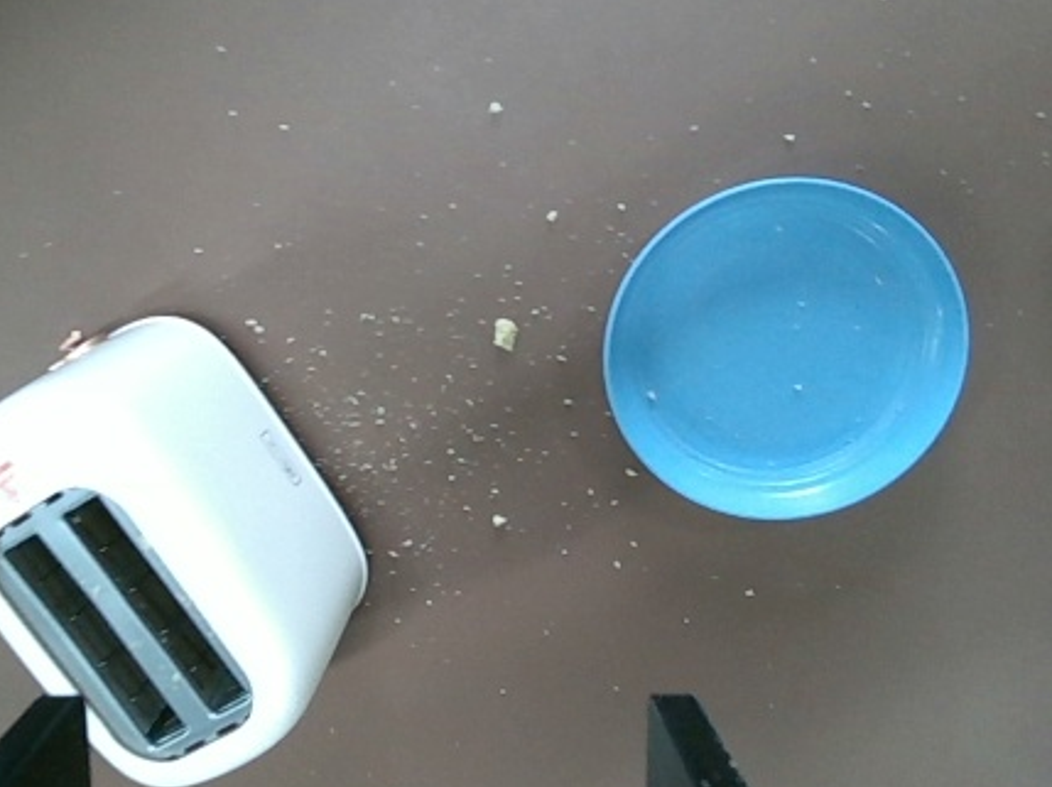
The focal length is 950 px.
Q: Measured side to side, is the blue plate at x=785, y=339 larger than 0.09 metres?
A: Yes.
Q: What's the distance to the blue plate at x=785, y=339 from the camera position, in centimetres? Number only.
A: 54
